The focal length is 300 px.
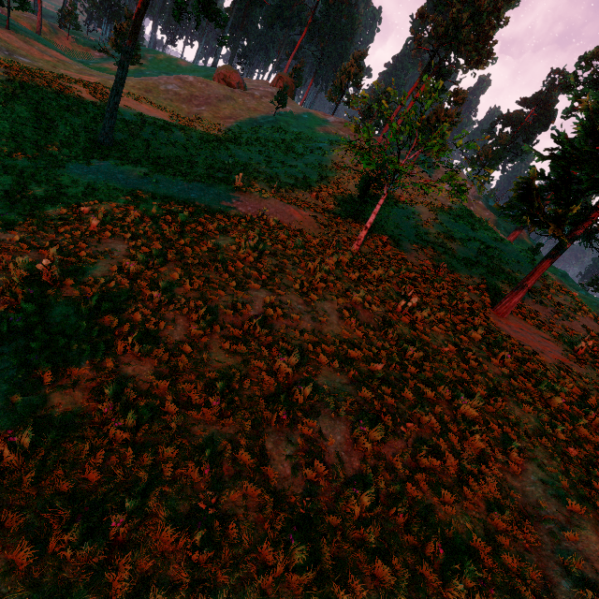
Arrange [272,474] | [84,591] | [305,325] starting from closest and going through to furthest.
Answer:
1. [84,591]
2. [272,474]
3. [305,325]

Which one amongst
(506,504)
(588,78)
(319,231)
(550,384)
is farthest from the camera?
(588,78)

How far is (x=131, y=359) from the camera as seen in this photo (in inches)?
251

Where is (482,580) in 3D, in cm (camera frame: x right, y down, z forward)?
(268, 412, 439)

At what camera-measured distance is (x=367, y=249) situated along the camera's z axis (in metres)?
16.1

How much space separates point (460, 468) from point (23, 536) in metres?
7.08

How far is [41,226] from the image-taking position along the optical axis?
9.76 metres

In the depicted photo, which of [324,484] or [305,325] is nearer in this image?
[324,484]

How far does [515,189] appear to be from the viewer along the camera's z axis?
426 inches

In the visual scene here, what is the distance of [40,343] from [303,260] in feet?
25.1

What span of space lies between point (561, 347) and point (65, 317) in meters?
18.2

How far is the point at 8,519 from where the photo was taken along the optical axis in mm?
3945

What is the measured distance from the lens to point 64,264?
27.6ft

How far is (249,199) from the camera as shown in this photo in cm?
1616

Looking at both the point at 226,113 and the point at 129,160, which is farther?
the point at 226,113

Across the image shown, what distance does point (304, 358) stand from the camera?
23.9ft

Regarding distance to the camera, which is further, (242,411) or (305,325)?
(305,325)

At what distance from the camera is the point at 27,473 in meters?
4.46

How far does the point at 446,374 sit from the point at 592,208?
9.57 metres

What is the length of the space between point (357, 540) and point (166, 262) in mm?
8275

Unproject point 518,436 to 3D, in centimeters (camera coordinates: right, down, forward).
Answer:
(527, 331, 723)

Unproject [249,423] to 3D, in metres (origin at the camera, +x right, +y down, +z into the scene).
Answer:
(-0.95, 2.35, 5.66)

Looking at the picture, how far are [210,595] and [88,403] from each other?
361cm
